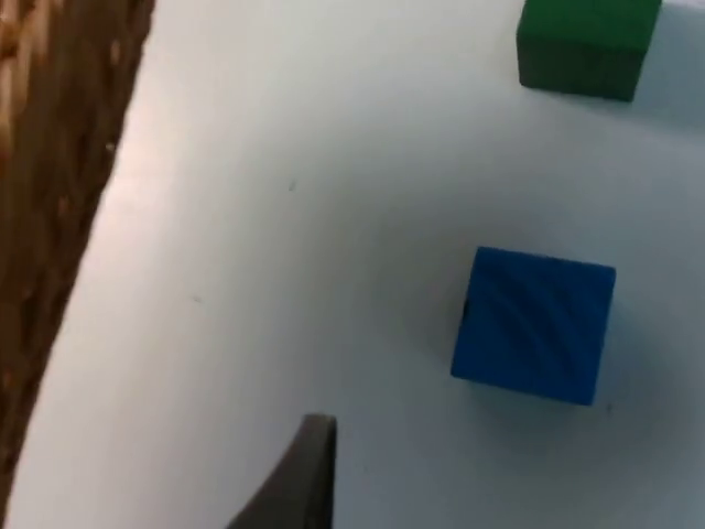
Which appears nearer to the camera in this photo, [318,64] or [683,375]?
[683,375]

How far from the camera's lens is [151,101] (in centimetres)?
36.1

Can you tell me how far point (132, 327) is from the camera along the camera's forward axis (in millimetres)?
337

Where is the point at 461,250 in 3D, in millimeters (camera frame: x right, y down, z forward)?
(49, -15, 300)

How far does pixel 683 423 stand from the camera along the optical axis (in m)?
0.263

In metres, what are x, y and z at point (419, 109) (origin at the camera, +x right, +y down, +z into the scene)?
(0.032, -0.083, 0.320)

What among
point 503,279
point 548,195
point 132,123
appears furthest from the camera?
point 132,123

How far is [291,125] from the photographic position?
1.101ft

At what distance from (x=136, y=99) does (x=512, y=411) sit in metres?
0.252

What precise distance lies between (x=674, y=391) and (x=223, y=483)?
197mm

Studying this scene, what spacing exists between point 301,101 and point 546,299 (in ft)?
0.550

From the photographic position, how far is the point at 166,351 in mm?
329

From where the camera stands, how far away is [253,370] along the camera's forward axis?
0.316m

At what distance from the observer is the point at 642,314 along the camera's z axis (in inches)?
10.84

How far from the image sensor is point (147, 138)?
357 mm

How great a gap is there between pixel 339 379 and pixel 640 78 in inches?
7.36

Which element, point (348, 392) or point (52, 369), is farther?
point (52, 369)

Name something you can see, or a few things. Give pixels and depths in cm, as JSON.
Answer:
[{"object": "green cube", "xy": [589, 43], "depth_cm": 25.6}, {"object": "blue cube", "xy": [534, 324], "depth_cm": 23.7}]
